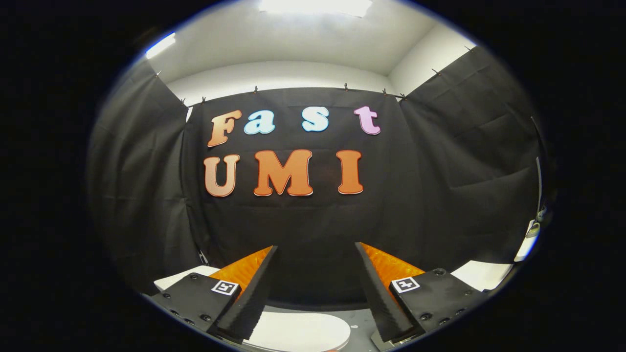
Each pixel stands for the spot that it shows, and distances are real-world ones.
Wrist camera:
What's the as-the-crow-flies distance from the spot at (x=410, y=190) to the spot at (x=429, y=166)?
Answer:
10.8 inches
What's the camera depth reading for the spot at (x=297, y=183)?
Answer:
40.6 inches
distance from camera to the spot at (x=410, y=190)?
Answer:
39.8 inches
Judging from the image, how far is the spot at (x=199, y=233) from the spot at (x=379, y=141)?
Answer:
66.8 inches
If you measured straight from the spot at (x=355, y=83) to the spot at (x=297, y=183) with a ruler, what would you get?
Answer:
95.0 inches
Taking the spot at (x=429, y=166) as the reference, how far behind it is the spot at (x=275, y=118) in depth?
Answer:
6.9 inches
